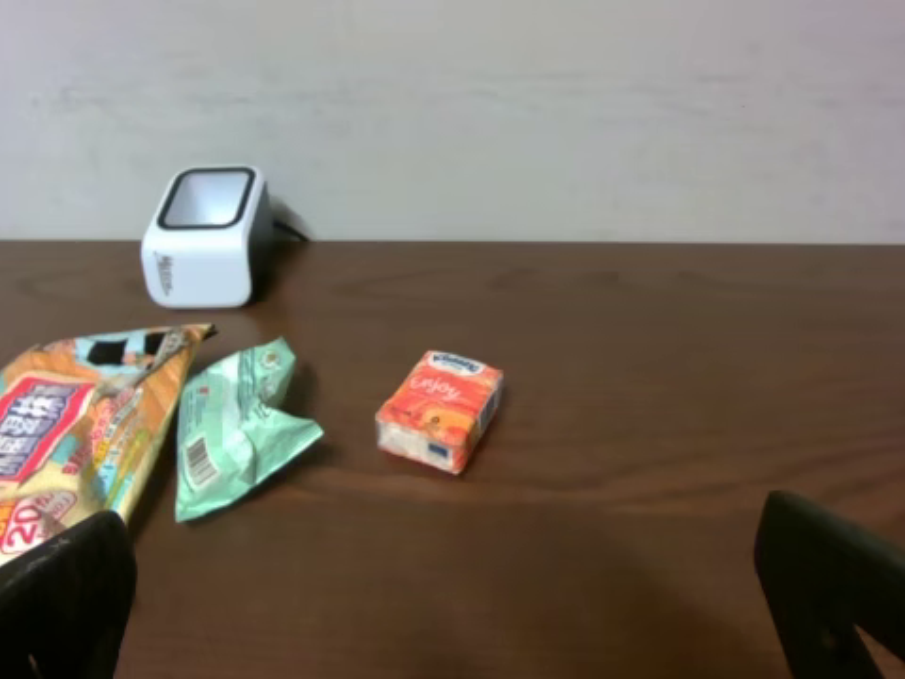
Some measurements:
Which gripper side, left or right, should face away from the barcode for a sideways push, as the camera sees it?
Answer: right
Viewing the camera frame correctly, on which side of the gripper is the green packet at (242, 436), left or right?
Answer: left
